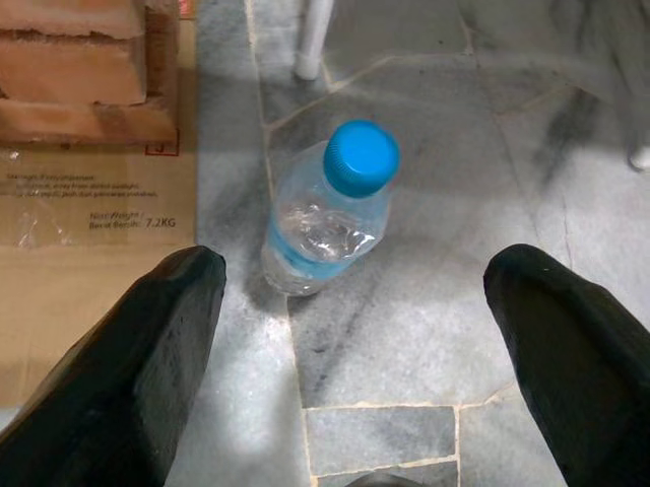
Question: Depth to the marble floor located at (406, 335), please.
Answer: 417 mm, roughly.

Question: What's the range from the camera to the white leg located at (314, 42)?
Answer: I'd estimate 414 mm.

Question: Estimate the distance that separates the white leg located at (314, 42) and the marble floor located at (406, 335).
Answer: I'd say 315 mm.

